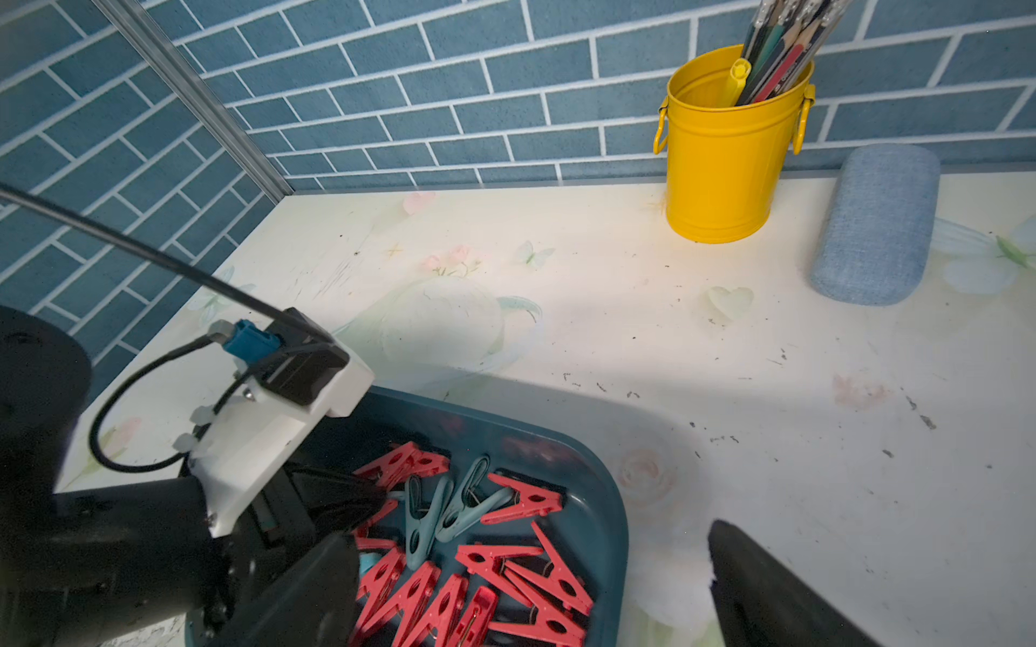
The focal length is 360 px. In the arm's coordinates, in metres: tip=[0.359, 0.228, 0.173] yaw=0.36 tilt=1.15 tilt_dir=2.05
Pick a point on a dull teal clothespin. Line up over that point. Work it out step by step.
Dull teal clothespin: pixel (462, 515)
Going straight down, the gripper lands at: (595, 599)
Error right in the image ~ -0.086 m
Error up in the image ~ 0.045 m
Image right, in the arm's axes = (cos(yaw), sin(yaw)) = (cos(0.36), sin(0.36)) = (0.936, 0.352)
Image up, in the arm's axes = (-sin(yaw), cos(yaw)) = (-0.352, 0.936)
Move = error right * image right + error up * image up = -0.086 * (0.936, 0.352) + 0.045 * (-0.352, 0.936) = (-0.096, 0.012) m
Target = tip + move = (0.359, 0.228) + (-0.096, 0.012) = (0.263, 0.240) m
Distance to move = sqrt((-0.096)**2 + 0.012**2) = 0.097 m
Lined up to begin with (within 0.02 m)? 0.097 >= 0.02, so no
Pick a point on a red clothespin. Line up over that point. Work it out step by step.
Red clothespin: pixel (537, 502)
Going straight down, the gripper lands at: (595, 599)
Error right in the image ~ -0.032 m
Error up in the image ~ 0.051 m
Image right, in the arm's axes = (cos(yaw), sin(yaw)) = (cos(0.36), sin(0.36)) = (0.936, 0.352)
Image up, in the arm's axes = (-sin(yaw), cos(yaw)) = (-0.352, 0.936)
Move = error right * image right + error up * image up = -0.032 * (0.936, 0.352) + 0.051 * (-0.352, 0.936) = (-0.048, 0.036) m
Target = tip + move = (0.359, 0.228) + (-0.048, 0.036) = (0.311, 0.264) m
Distance to move = sqrt((-0.048)**2 + 0.036**2) = 0.060 m
Lined up to begin with (within 0.02 m)? 0.060 >= 0.02, so no
